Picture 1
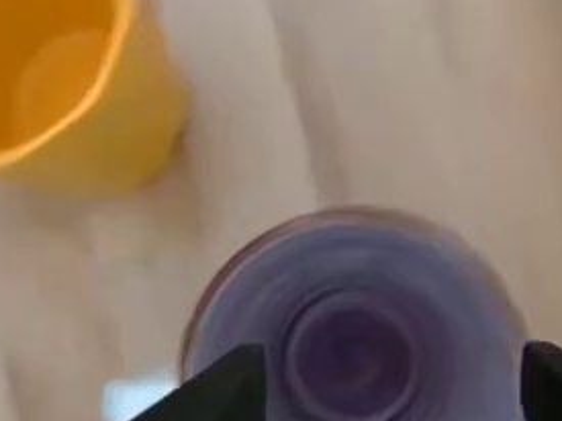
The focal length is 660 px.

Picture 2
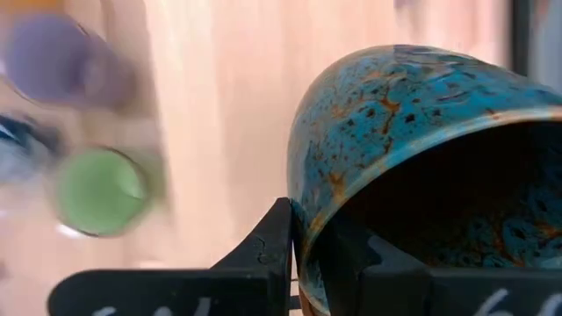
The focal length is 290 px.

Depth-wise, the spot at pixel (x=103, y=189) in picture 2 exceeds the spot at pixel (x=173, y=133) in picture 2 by 3.8 cm.
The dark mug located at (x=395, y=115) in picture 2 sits 7.6 cm from the camera.
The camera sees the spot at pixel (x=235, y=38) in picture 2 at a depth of 22.2 cm.
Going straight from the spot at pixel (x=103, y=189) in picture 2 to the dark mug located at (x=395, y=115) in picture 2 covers 27.0 cm.
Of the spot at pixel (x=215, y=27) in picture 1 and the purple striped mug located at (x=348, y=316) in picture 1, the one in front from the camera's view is the purple striped mug located at (x=348, y=316) in picture 1.
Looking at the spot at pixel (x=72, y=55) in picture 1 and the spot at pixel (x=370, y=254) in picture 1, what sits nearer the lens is the spot at pixel (x=370, y=254) in picture 1.
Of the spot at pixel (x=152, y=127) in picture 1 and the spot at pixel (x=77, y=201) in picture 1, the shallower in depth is the spot at pixel (x=152, y=127) in picture 1.
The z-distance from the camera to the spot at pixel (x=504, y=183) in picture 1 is 25.7 cm.
